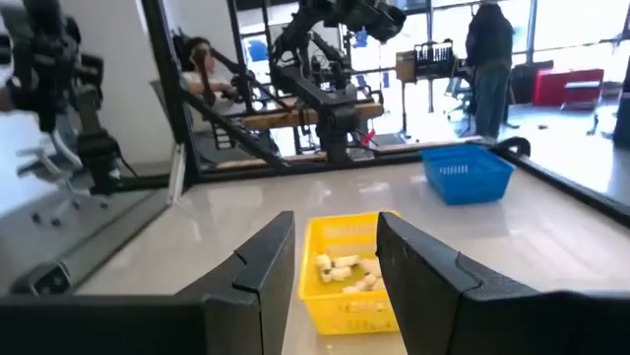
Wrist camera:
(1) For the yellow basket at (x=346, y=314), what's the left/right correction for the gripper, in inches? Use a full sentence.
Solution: The side-to-side move that centers the gripper on the yellow basket at (x=346, y=314) is 0.8in to the right.
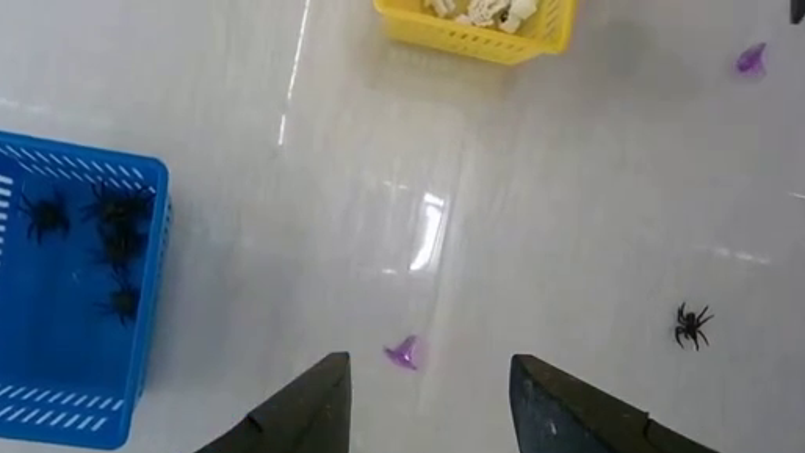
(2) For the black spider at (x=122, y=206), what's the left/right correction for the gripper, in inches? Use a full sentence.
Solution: The side-to-side move that centers the gripper on the black spider at (x=122, y=206) is 6.7in to the left.
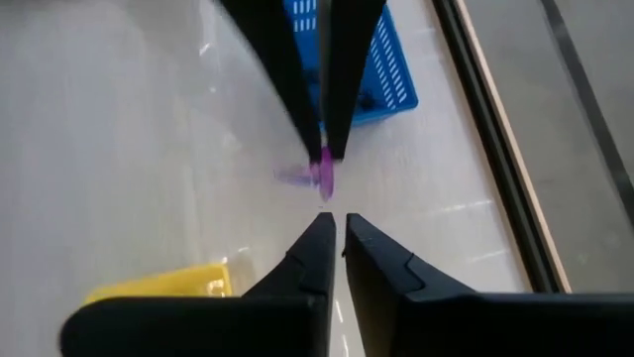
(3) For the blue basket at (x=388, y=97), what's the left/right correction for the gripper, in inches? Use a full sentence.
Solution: The side-to-side move that centers the gripper on the blue basket at (x=388, y=97) is 2.8in to the right.
